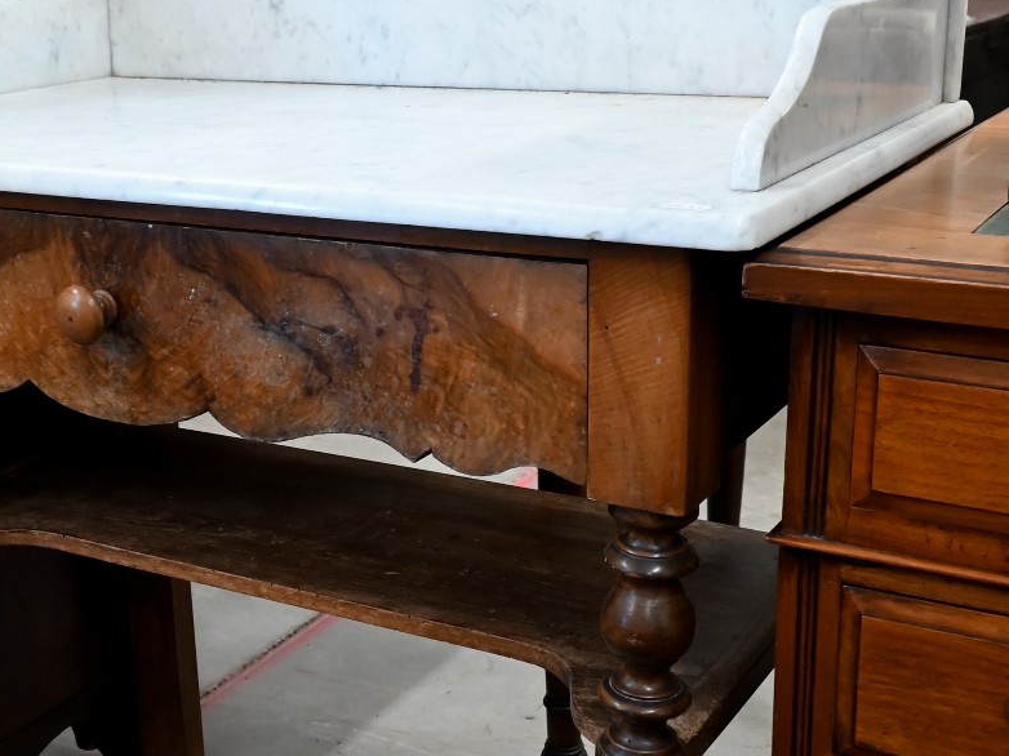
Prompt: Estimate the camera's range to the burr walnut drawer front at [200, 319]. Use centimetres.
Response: 164

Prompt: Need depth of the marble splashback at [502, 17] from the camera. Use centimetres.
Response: 198

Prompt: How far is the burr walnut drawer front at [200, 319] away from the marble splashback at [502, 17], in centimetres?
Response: 50

